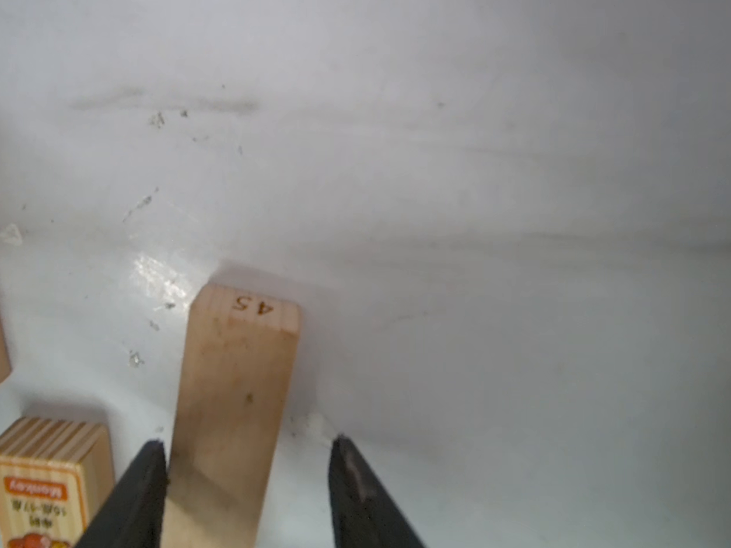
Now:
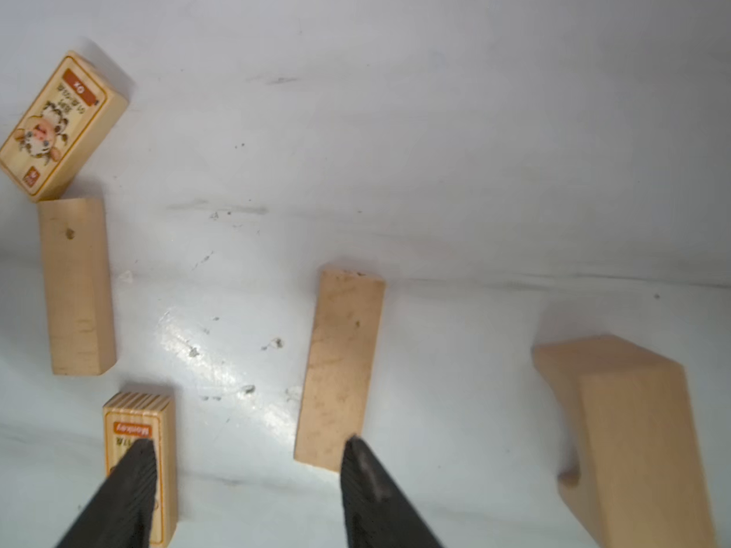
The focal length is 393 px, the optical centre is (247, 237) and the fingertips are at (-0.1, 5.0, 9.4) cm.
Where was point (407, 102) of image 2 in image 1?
out of view
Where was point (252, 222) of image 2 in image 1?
[228, 131]
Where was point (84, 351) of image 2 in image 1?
out of view
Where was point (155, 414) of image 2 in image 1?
[70, 465]
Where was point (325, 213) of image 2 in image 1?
[370, 110]
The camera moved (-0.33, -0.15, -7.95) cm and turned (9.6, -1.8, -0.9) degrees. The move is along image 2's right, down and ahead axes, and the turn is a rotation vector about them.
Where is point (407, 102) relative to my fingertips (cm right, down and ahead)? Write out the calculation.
In image 1: out of view, so can't triangulate
Depth ≈ 15.7 cm
Right of the camera ≈ 6.4 cm
Down from the camera ≈ -5.1 cm
Offset = (right, down, depth) − fingertips = (6.4, -5.1, 15.7) − (-0.1, 5.0, 9.4) = (6.5, -10.1, 6.3) cm
Between the fingers? no
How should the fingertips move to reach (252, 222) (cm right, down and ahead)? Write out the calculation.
In image 1: (228, 131)
Lens distortion: small, but non-square pixels can throw off triangulation
Depth ≈ 17.2 cm
Right of the camera = (x − centre x) × depth ÷ focal length = (252 − 247) × 17.2 ÷ 393 = 0.2 cm
Down from the camera = (y − centre y) × depth ÷ focal length = (222 − 237) × 17.2 ÷ 393 = -0.7 cm
Offset = (right, down, depth) − fingertips = (0.2, -0.7, 17.2) − (-0.1, 5.0, 9.4) = (0.3, -5.7, 7.8) cm
Between the fingers? no
